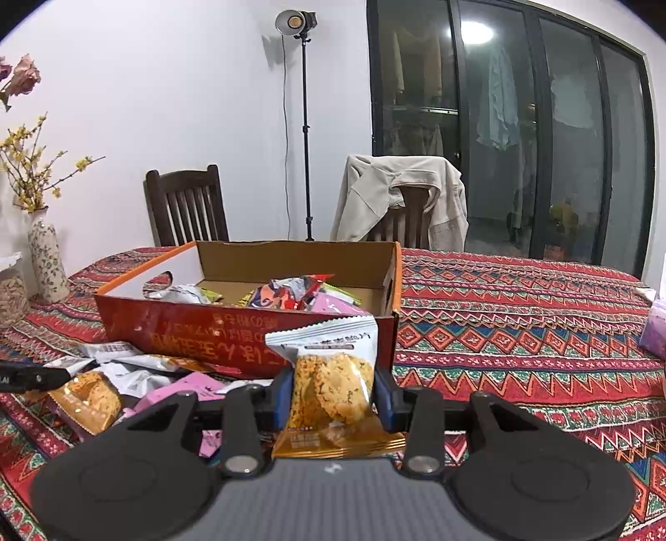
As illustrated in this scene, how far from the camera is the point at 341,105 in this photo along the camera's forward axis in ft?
5.151

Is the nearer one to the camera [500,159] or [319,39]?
[319,39]

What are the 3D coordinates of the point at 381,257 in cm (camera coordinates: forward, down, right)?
(41.4, -5.8, 6.4)

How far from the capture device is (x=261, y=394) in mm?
97

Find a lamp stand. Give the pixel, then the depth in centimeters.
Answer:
(305,126), 156.3 centimeters

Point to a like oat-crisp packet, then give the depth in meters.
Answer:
(331,383), 0.121 meters

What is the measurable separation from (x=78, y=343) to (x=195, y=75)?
1.123m

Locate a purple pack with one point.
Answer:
(656, 329)

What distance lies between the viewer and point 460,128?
1.604 metres

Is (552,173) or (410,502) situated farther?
(552,173)

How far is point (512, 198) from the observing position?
6.401ft

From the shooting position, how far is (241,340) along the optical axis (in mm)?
240

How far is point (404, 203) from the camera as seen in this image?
1185 mm

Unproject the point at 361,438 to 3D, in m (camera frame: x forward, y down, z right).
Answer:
(0.110, 0.053, 0.010)

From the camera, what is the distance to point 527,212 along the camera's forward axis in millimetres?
1823

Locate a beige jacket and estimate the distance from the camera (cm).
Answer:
(400,200), 117.8 cm

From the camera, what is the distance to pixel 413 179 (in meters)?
1.127

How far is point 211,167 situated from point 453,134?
4.985ft

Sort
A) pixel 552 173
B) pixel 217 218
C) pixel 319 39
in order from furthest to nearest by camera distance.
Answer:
pixel 552 173 → pixel 319 39 → pixel 217 218

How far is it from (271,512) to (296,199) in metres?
1.835

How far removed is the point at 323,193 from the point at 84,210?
4.531 ft
